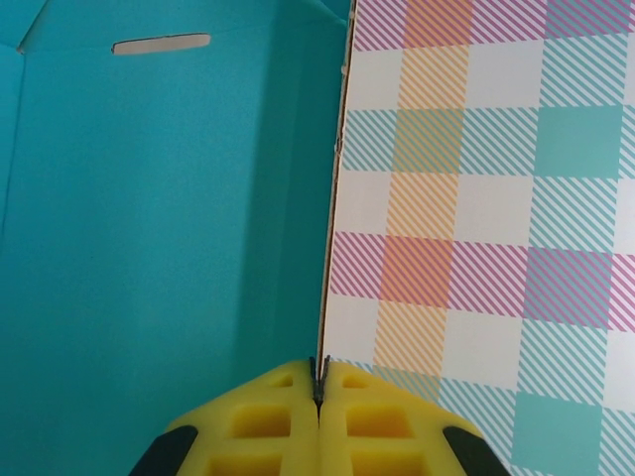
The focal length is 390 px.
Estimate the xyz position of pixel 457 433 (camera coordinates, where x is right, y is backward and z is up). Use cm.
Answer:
(2.3, -6.1, -3.1)

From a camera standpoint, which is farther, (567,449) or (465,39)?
(465,39)

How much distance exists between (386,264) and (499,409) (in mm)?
224

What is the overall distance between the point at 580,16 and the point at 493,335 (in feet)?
1.342

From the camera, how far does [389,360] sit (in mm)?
516

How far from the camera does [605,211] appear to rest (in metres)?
0.454

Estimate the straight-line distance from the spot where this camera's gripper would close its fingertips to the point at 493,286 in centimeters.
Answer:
45.3

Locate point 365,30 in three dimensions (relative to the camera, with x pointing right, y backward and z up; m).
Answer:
(0.076, -0.559, 0.302)

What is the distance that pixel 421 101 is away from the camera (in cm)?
52.8

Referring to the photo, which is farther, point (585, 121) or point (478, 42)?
point (478, 42)

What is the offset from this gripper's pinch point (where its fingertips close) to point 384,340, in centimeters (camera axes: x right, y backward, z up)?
(9.4, -42.8, -10.0)

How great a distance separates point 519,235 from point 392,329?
0.199 metres

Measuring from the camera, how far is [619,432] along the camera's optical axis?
0.435m

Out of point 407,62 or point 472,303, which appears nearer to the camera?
point 472,303

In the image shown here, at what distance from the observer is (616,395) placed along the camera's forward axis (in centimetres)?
43.9

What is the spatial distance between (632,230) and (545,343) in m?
0.163

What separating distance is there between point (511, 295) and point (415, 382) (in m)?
0.164

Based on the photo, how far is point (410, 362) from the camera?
508 mm

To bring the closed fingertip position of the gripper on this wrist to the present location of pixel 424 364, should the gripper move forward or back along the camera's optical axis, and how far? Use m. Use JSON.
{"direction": "forward", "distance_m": 0.410}

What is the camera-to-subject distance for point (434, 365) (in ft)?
1.640

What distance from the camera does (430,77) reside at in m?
0.527

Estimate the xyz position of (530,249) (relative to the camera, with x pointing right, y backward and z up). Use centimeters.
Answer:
(26.7, -47.6, -1.2)

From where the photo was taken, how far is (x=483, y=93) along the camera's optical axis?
0.504 metres

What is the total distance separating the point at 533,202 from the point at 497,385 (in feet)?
0.752

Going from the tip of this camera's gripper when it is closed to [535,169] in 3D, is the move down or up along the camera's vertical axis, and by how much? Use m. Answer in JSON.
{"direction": "up", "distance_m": 0.122}
